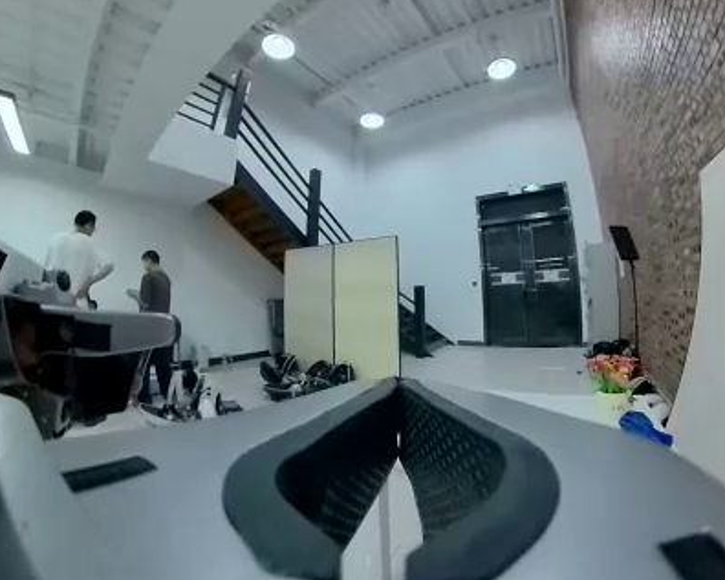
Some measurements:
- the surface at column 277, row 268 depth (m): 5.3
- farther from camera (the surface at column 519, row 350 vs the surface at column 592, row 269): surface at column 519, row 350
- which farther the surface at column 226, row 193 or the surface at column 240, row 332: surface at column 240, row 332
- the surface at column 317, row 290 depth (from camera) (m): 3.6
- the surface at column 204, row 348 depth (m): 4.0
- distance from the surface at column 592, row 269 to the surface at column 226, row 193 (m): 5.8
